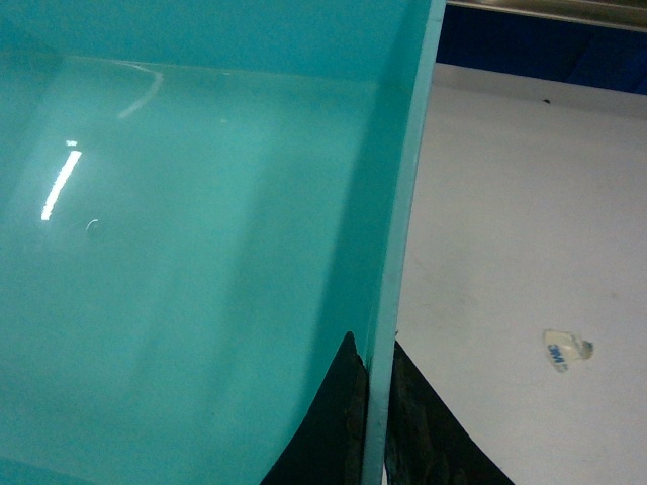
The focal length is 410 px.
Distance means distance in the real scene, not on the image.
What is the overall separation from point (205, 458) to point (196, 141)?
15.6cm

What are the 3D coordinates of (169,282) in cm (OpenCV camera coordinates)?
(-7.9, 1.5, 19.8)

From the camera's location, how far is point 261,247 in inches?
7.78

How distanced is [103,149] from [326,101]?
12.6cm

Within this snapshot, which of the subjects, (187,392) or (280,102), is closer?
(187,392)

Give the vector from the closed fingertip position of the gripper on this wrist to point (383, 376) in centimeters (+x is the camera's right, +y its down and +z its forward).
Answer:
(0.1, 0.2, -2.2)

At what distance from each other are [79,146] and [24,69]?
0.202 feet

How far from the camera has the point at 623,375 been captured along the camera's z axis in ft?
0.843

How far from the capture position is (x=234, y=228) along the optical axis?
20.2 centimetres

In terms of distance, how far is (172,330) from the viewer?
0.623ft

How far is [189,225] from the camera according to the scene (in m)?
0.205

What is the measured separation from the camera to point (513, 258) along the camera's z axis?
11.68 inches

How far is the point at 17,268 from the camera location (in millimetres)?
210

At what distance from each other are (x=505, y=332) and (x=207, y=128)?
226 millimetres

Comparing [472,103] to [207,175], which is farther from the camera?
[472,103]

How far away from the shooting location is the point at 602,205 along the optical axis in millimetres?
320

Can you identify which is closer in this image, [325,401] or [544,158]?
[325,401]

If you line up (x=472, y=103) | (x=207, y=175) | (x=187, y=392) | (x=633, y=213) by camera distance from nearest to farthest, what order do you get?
1. (x=187, y=392)
2. (x=207, y=175)
3. (x=633, y=213)
4. (x=472, y=103)

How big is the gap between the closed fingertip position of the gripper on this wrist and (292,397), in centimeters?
8.9

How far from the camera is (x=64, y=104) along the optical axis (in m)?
0.236

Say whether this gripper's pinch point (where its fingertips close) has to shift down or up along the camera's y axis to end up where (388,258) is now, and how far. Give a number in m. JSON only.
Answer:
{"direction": "up", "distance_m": 0.021}

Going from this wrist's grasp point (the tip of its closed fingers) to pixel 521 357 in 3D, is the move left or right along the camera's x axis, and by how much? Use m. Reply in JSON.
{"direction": "right", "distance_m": 0.115}

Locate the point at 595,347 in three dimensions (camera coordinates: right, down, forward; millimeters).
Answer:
(175, 64, 266)

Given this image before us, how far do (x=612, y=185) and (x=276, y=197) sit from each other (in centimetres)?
28.8

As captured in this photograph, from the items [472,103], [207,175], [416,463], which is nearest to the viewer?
[416,463]

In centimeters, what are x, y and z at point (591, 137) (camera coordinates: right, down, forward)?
(23.0, -10.0, 35.4)

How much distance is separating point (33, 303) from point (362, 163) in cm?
18.0
